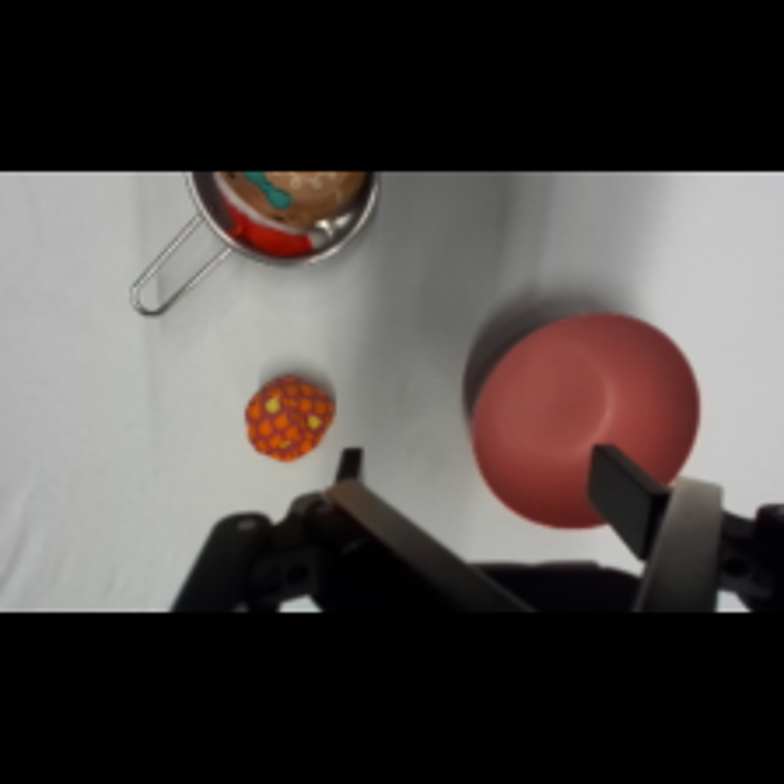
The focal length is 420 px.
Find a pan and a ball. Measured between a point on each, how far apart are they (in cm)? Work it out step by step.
Pan: pixel (218, 229), depth ≈ 29.9 cm
Ball: pixel (288, 418), depth ≈ 33.1 cm
Offset across the image ≈ 14.2 cm
Depth offset = 33.1 - 29.9 = 3.2 cm
Total distance = √(offset across the image² + depth offset²) = √(14.2² + 3.2²) = 14.6 cm
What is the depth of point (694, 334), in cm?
37.2
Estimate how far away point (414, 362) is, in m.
0.37
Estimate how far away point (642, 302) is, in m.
0.36
